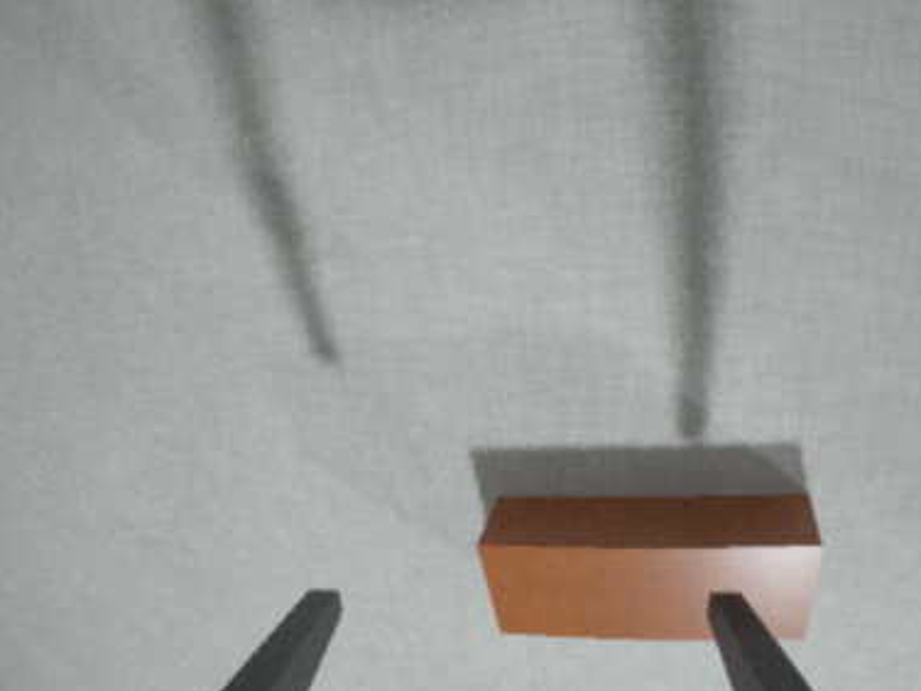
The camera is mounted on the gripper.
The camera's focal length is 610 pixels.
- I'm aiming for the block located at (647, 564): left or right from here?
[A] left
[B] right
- [B]
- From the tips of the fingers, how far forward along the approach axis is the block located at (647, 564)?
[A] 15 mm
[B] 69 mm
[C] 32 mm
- [A]
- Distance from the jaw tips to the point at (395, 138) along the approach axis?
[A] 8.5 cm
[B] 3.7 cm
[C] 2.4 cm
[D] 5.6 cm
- [C]
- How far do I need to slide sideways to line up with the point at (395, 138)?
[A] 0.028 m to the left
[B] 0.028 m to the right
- [A]
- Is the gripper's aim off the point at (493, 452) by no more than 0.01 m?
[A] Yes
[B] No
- [B]
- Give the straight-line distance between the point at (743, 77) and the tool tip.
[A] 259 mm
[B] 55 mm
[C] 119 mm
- [C]
